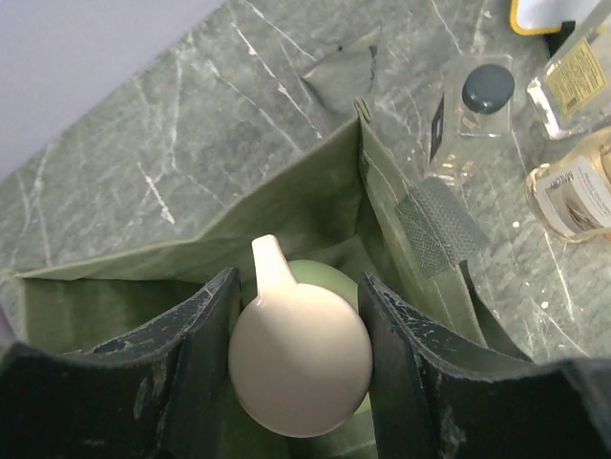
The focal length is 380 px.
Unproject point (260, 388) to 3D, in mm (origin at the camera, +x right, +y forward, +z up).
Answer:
(-14, 114, -48)

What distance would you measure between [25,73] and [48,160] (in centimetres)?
13.7

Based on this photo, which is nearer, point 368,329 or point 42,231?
point 368,329

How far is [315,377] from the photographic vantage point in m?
0.113

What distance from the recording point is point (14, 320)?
0.531 m

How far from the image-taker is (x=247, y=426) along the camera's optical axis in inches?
13.76

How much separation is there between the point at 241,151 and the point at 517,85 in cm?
35.4

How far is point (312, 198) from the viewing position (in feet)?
0.821

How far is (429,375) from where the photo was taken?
0.071 metres

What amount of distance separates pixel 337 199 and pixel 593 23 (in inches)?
10.78

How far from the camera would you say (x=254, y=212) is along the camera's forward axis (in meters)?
0.210

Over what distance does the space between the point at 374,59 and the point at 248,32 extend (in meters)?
0.274

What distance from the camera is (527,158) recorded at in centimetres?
43.8

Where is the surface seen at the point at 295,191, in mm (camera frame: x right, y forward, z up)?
(-5, 217, 23)

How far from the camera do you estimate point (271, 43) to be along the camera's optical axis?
1.674ft

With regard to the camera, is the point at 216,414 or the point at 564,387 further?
the point at 216,414

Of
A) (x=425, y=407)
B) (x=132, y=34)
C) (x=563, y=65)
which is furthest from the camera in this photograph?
(x=132, y=34)

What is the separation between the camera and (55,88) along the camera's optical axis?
0.491 meters

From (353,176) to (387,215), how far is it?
4.0cm

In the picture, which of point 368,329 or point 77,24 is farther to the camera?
point 77,24

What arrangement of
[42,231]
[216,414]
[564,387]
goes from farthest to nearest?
1. [42,231]
2. [216,414]
3. [564,387]

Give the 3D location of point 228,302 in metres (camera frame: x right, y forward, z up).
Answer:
(-0.026, 0.126, -0.024)

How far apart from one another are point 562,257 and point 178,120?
514 mm
